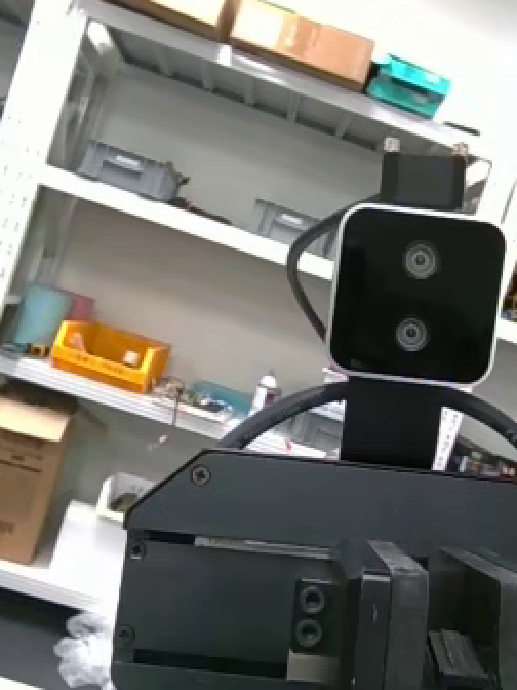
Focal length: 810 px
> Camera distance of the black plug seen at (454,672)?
around 3.9 in
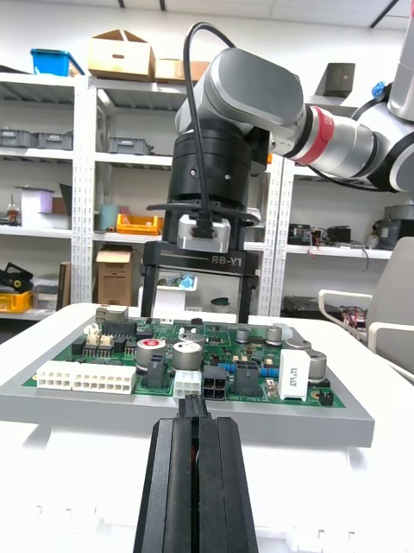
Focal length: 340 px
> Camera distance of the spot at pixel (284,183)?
around 96.0 in
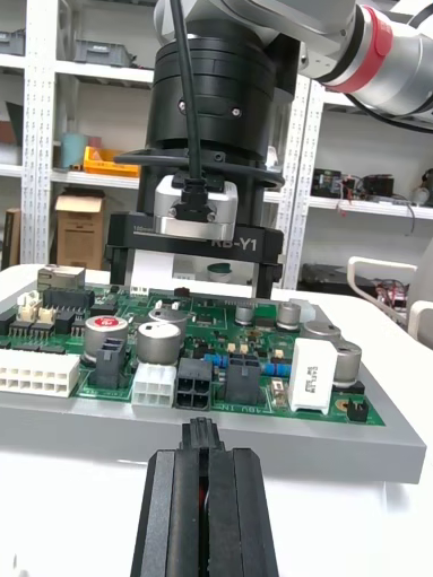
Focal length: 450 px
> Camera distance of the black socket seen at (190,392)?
around 6.8 in
